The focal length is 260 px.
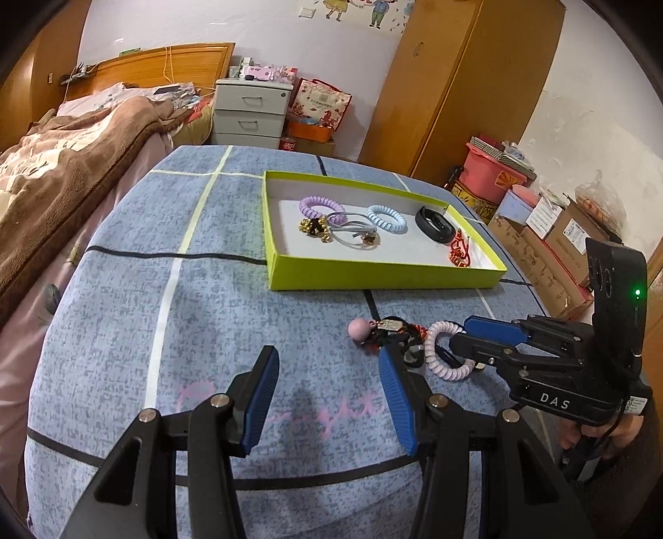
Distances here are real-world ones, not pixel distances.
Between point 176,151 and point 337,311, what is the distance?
0.37 meters

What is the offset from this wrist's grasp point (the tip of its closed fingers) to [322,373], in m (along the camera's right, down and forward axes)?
(-0.003, 0.020, 0.023)

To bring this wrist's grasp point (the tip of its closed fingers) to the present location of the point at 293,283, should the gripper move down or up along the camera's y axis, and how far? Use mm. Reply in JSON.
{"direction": "up", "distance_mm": 36}

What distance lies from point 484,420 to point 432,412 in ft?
0.07

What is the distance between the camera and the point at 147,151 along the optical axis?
1.623 feet

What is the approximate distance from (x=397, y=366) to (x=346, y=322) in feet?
0.29

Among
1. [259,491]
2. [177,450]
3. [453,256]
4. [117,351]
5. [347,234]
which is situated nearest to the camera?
[177,450]

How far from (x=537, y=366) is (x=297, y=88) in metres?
1.76

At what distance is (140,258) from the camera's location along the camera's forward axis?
0.17m

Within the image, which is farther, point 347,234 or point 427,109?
point 427,109

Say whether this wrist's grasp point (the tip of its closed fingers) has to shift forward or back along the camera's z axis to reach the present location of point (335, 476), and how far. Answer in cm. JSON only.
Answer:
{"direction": "back", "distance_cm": 2.3}

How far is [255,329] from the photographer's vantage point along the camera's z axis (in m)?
0.16

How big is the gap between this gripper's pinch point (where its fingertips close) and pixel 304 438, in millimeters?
51

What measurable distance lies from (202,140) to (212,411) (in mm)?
1347

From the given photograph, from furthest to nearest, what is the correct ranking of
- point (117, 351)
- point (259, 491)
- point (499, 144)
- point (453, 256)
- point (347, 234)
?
point (499, 144)
point (453, 256)
point (347, 234)
point (117, 351)
point (259, 491)

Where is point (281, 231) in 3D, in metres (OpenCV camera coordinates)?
(-0.044, -0.051, 0.236)

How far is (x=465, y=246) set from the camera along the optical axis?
0.973ft

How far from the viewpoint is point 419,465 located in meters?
0.12

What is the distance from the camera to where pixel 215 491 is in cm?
4.1

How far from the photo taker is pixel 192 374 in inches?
4.99

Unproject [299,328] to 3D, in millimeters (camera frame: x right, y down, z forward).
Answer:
(-19, 29, 170)

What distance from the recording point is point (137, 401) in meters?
0.10

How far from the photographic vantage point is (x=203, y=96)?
1056 mm

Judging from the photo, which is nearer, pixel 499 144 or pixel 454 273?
pixel 454 273

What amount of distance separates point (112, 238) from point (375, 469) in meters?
0.27

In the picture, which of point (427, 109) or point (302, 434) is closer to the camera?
point (302, 434)

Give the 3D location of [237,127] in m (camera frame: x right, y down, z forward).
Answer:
(-0.470, -0.826, 1.088)
